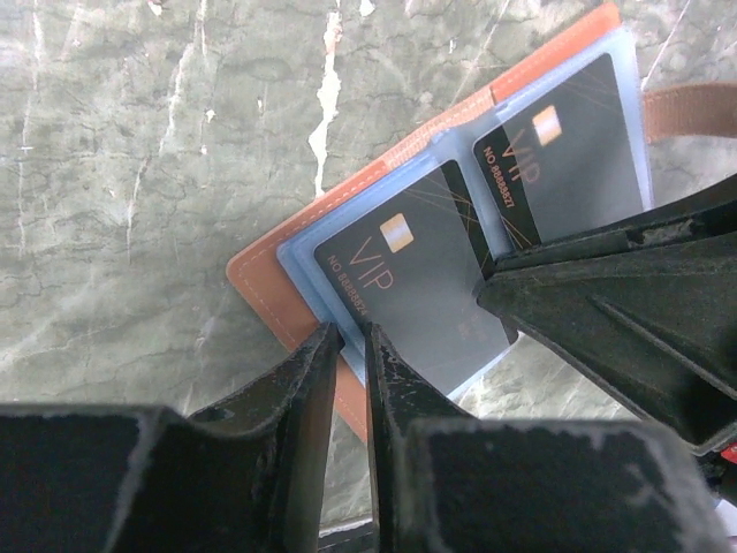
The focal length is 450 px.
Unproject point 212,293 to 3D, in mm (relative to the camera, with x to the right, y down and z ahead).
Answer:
(-46, 4, 134)

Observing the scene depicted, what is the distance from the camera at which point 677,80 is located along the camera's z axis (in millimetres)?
189

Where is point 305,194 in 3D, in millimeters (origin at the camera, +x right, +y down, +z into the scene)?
(-18, -26, 136)

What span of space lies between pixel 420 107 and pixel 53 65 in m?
0.10

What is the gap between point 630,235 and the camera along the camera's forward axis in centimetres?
14.4

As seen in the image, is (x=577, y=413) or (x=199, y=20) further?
(x=577, y=413)

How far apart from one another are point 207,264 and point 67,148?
4.4cm

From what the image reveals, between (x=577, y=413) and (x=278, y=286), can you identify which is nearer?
(x=278, y=286)

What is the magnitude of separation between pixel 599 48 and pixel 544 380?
14.8 centimetres

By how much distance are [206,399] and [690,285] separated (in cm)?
14.8

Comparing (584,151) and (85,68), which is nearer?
(85,68)

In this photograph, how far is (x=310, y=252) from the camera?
13.7 cm

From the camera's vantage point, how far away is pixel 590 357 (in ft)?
0.49

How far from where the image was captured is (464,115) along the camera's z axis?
0.478ft

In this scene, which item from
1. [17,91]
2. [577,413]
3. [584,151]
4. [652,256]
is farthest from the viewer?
[577,413]

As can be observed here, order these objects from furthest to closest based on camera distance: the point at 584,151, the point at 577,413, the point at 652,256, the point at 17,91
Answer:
the point at 577,413
the point at 584,151
the point at 652,256
the point at 17,91

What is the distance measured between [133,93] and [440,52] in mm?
88

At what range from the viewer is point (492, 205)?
0.15 metres

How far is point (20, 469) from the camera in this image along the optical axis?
0.03 m

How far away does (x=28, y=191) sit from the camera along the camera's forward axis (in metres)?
0.10

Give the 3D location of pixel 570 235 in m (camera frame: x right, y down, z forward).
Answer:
(0.072, -0.015, 0.158)

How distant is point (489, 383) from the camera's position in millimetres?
206

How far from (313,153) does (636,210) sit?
0.452 ft
